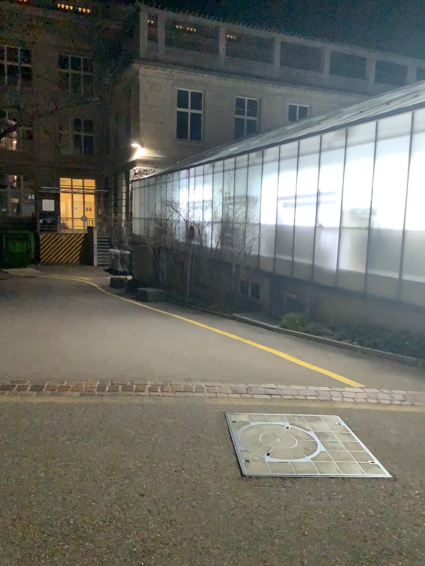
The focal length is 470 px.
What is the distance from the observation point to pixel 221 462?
11.2 ft

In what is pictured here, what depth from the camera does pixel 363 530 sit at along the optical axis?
2.72 metres

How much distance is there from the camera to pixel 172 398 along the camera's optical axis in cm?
463

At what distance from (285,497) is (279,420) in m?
1.22

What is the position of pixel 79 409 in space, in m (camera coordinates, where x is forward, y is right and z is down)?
(4.23, -1.19, 1.19)

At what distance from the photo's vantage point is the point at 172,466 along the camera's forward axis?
332 centimetres

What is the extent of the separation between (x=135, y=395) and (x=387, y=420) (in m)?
2.40

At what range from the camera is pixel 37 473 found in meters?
3.14

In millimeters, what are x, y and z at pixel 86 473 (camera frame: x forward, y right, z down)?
(3174, -846, 1328)

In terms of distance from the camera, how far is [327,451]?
12.0ft

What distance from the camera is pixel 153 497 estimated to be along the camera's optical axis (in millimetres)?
2934

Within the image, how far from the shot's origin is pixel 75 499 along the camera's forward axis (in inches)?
113

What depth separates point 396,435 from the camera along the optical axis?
4.04 m

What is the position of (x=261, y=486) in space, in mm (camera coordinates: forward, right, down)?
(3117, 329, 1392)
